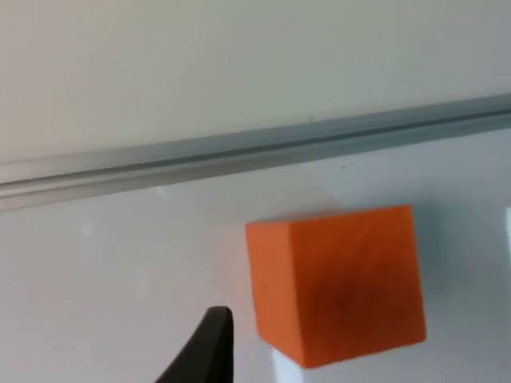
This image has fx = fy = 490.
> What's the end-to-end length of the orange cube at (336, 282)? I need it in cm. Tell me briefly.
I'd put the orange cube at (336, 282) at 7.1 cm.
> teleop here, will the orange cube at (336, 282) fit between the pads at 10 cm open?
Yes
> What is the depth value of the orange cube at (336, 282)? I need it in cm. Tell me briefly.
The orange cube at (336, 282) sits about 17.1 cm away.
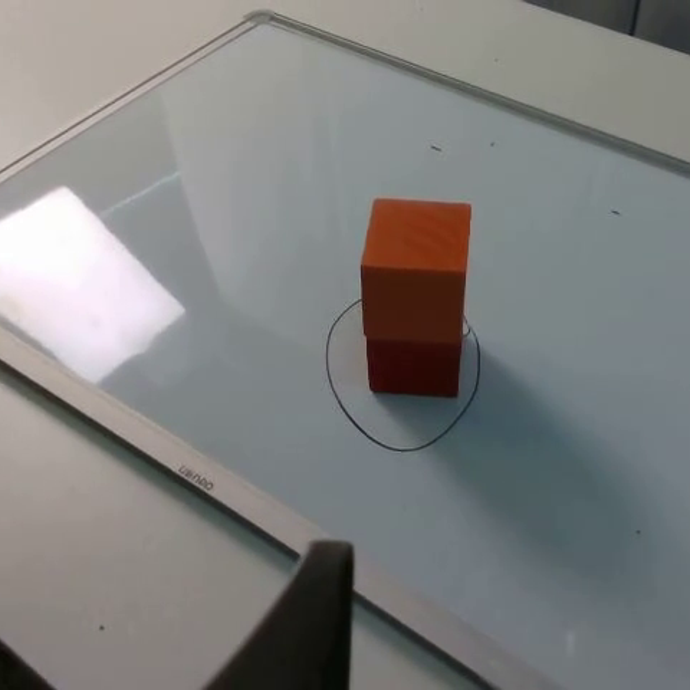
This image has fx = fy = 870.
> What is the depth value of the orange cube at (417, 272)? I need it in cm. Tell me briefly.
The orange cube at (417, 272) sits about 39.7 cm away.
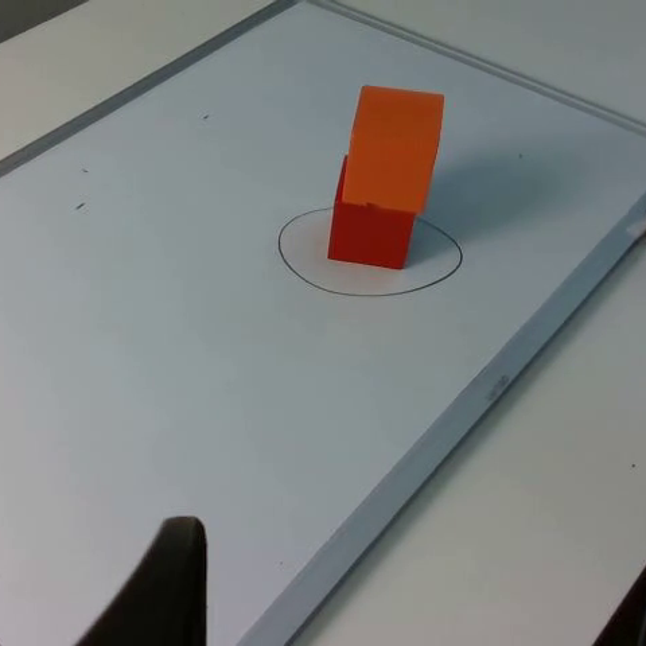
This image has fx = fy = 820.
> What is the depth value of the orange cube at (396, 147)? I need it in cm. Tell me briefly.
The orange cube at (396, 147) sits about 46.7 cm away.
